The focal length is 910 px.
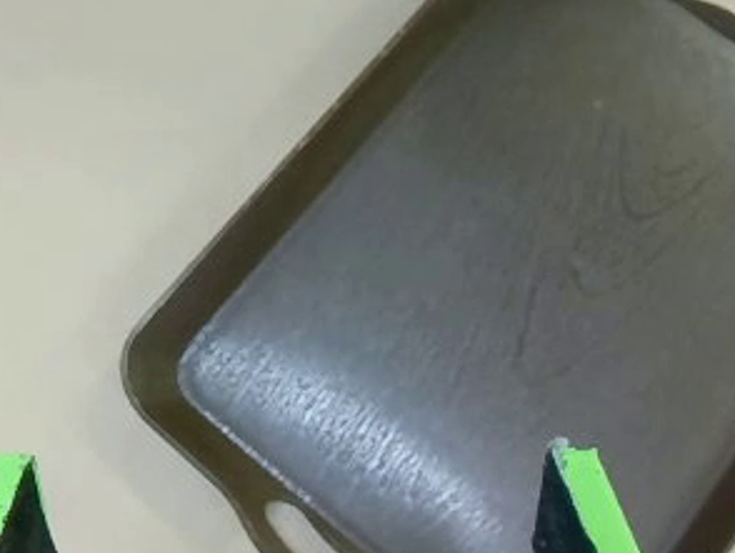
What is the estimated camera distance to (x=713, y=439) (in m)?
0.408

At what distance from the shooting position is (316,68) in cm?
49.2

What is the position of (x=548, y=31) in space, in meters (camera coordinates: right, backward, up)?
(0.100, -0.477, 0.131)

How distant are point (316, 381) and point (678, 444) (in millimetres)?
177

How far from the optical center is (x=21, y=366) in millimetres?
471

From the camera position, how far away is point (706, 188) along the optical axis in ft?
1.440

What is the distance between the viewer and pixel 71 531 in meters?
0.443

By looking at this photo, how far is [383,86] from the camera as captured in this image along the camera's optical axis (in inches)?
18.42

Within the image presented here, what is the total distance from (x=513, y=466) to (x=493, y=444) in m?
0.014

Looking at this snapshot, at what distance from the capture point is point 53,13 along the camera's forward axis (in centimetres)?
52.9

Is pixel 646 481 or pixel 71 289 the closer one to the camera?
pixel 646 481

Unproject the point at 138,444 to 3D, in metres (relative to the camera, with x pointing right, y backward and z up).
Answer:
(-0.115, -0.451, -0.087)

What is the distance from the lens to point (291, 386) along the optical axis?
0.448 metres

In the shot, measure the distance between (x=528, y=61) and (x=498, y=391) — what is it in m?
0.176

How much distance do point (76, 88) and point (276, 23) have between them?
0.125 meters

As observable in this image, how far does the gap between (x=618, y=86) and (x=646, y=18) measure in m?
0.046

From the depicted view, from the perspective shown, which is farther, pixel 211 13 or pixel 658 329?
pixel 211 13

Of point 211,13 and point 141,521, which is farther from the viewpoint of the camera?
point 211,13

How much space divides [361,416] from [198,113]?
0.191 m

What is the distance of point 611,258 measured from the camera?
0.437 meters

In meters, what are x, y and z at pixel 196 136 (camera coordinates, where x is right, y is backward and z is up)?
(-0.094, -0.492, 0.077)
